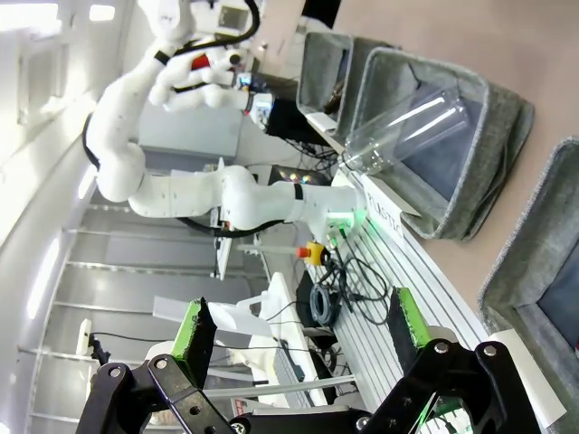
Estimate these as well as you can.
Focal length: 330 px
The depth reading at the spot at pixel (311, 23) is 2.19 m.
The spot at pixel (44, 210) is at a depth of 2.63 m.
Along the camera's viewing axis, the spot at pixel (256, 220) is 0.90 m out.
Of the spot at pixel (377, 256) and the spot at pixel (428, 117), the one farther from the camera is the spot at pixel (377, 256).
